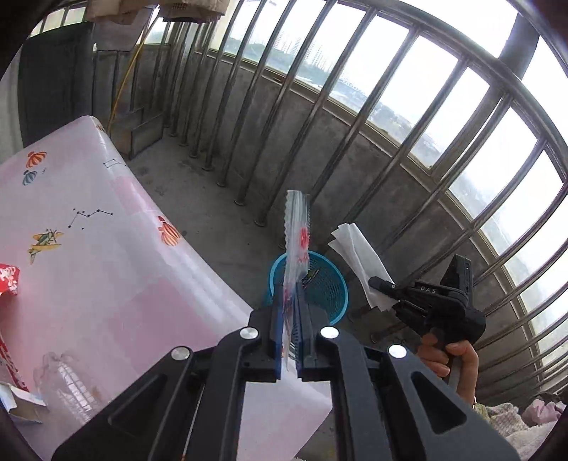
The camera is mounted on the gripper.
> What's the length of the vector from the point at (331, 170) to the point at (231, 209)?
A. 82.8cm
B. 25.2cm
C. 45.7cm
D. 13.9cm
C. 45.7cm
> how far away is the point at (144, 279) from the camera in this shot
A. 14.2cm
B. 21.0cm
B. 21.0cm
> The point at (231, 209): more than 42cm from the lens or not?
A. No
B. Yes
B. Yes
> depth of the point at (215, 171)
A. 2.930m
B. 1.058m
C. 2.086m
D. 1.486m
B. 1.058m
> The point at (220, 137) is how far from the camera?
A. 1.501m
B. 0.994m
B. 0.994m
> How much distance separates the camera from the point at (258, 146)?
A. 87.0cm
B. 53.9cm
A. 87.0cm
